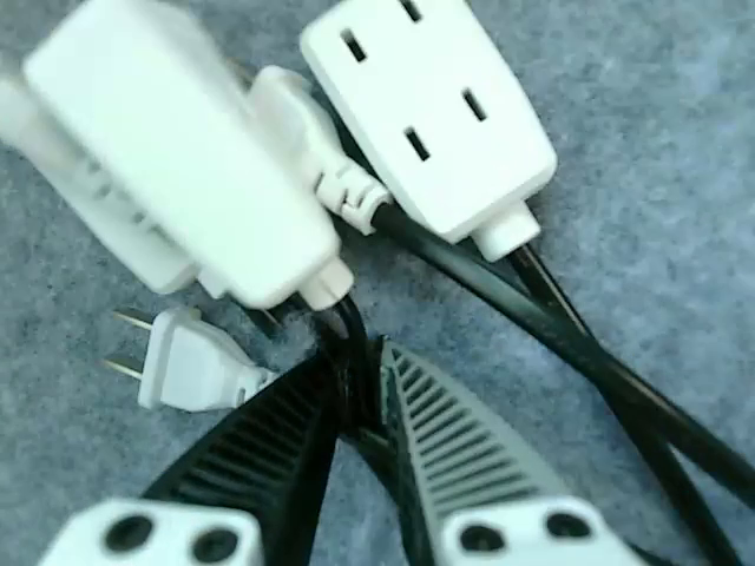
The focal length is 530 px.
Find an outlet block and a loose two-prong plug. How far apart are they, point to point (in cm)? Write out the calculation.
Outlet block: at (431, 112), depth ≈ 10.3 cm
Loose two-prong plug: at (190, 360), depth ≈ 13.7 cm
Gap in the image plane ≈ 7.9 cm
Depth gap = 13.7 - 10.3 = 3.4 cm
Distance = sqrt(gap in the image plane^2 + depth gap^2) = sqrt(7.9^2 + 3.4^2) = 8.6 cm
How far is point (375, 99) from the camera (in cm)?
10.5
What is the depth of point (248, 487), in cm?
8.8
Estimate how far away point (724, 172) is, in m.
0.11
